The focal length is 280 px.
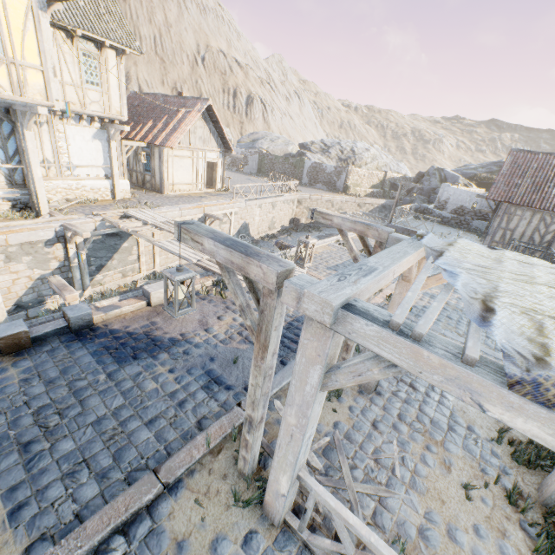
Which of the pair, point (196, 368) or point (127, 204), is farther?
point (127, 204)

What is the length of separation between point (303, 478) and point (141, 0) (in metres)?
91.2

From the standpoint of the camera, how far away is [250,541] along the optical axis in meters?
3.04

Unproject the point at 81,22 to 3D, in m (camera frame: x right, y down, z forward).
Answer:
(-8.03, -10.45, 11.35)

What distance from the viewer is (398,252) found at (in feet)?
10.3

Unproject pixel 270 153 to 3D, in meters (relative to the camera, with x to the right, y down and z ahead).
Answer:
(-0.98, -16.42, 36.88)

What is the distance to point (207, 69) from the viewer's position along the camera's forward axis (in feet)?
208

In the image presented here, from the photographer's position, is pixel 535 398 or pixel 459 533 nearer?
pixel 535 398

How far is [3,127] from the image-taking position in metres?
9.90

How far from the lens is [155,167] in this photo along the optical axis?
1795cm

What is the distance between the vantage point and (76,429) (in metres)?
3.84

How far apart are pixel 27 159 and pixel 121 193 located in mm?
5688

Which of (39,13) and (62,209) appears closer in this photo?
(39,13)

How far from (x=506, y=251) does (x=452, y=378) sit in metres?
3.04

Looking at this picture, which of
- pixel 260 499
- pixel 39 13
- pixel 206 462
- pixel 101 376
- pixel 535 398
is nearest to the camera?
pixel 535 398

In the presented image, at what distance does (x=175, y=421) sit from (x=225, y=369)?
1.28m

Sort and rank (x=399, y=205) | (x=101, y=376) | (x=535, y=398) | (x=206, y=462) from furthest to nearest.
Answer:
1. (x=399, y=205)
2. (x=101, y=376)
3. (x=206, y=462)
4. (x=535, y=398)

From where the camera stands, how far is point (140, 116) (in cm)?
1900

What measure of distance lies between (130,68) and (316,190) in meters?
49.3

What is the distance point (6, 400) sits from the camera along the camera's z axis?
4.07 m

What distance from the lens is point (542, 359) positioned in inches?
58.2

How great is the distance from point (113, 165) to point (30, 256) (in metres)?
6.85

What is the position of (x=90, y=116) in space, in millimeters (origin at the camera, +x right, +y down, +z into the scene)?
(-9002, -7749, 13367)
